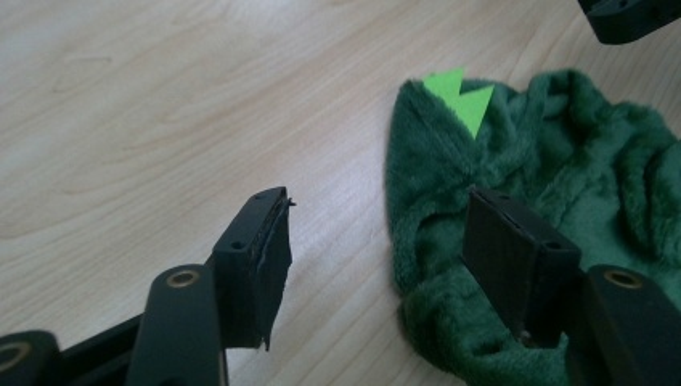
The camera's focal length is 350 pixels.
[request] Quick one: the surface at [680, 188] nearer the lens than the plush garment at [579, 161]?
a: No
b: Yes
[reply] b
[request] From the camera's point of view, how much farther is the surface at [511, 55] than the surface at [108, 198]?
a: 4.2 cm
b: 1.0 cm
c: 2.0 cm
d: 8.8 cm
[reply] a
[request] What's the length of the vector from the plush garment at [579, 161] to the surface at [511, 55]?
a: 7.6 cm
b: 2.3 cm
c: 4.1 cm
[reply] a
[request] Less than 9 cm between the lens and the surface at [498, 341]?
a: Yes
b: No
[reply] b
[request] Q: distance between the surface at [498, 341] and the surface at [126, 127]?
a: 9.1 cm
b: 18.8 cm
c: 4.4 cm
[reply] b
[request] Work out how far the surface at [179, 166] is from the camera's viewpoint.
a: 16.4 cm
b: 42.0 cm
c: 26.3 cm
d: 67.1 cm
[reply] a
